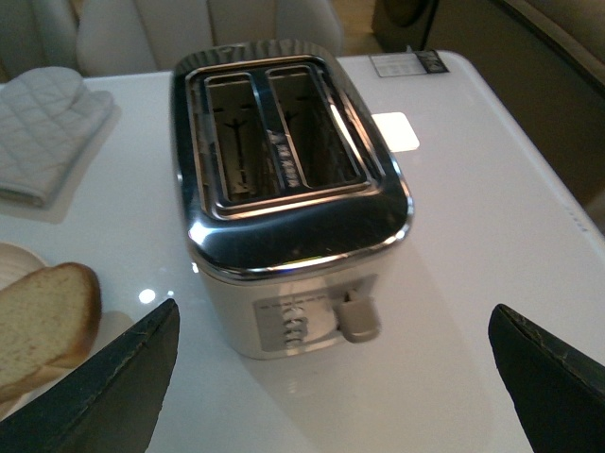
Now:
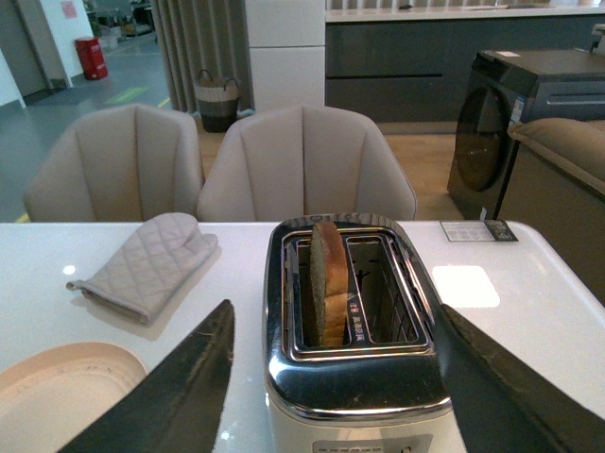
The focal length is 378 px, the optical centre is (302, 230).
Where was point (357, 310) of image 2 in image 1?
[288, 153]
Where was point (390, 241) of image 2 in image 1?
[320, 70]
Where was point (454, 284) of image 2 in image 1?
[386, 123]
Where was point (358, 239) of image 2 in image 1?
[282, 71]
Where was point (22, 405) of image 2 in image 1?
out of view
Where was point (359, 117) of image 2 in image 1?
out of view
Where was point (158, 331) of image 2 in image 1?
[61, 213]
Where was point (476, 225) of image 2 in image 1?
[407, 57]
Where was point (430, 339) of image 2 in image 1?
[371, 176]
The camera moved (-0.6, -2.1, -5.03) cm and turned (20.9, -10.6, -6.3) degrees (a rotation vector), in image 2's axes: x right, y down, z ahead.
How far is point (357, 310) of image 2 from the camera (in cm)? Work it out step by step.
In image 1: (288, 153)
Lens distortion: small
With the camera's turn undone = (288, 153) rotated by (-20.9, 10.6, 6.3) degrees = (360, 295)
Parallax in y = 295 - 310 = -15 px
Pixels from centre = 295 - 230 = 65 px
Depth = (focal length * move down - pixels from centre * move ahead) / parallax = (378 * (-2.1) - 65 * (-5.03)) / (-15) = (-793.8 - (-326.95)) / (-15) = -466.85 / (-15) = 31.1 cm
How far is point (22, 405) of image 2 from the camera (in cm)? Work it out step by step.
In image 1: out of view, so can't triangulate
Depth ≈ 43.7 cm
